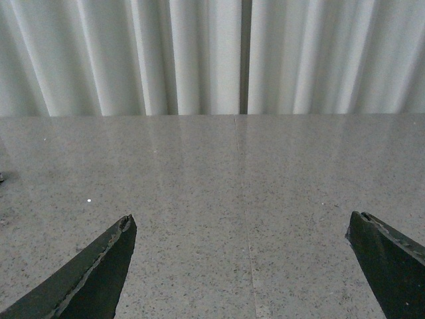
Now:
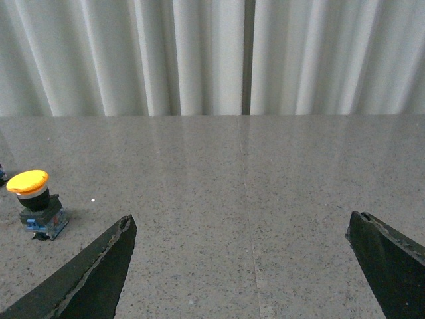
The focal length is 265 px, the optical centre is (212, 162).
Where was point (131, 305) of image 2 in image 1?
[127, 306]
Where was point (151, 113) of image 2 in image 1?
[148, 113]
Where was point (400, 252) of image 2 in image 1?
on the gripper
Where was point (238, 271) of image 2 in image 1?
[235, 271]
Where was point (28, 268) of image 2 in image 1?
[22, 269]
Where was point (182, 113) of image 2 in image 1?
[180, 113]
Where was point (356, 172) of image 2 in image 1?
[354, 171]
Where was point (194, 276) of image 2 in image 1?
[190, 276]
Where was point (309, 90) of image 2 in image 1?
[306, 89]
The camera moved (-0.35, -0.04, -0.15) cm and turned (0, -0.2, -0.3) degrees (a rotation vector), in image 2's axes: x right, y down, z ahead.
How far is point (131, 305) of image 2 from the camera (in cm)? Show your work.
Match in image 1: (127, 306)
Lens distortion: small
Without the rotation = (127, 306) rotated by (0, 0.2, 0.3) degrees = (127, 305)
Parallax in x = 127 - 131 = -4 px, too small to triangulate
Depth ≈ 23.4 cm
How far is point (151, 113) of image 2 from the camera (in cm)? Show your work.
Match in image 1: (148, 113)
Lens distortion: small
Without the rotation = (148, 113) rotated by (0, 0.2, 0.3) degrees = (149, 113)
Parallax in x = 149 - 151 = -2 px, too small to triangulate
Depth ≈ 67.6 cm
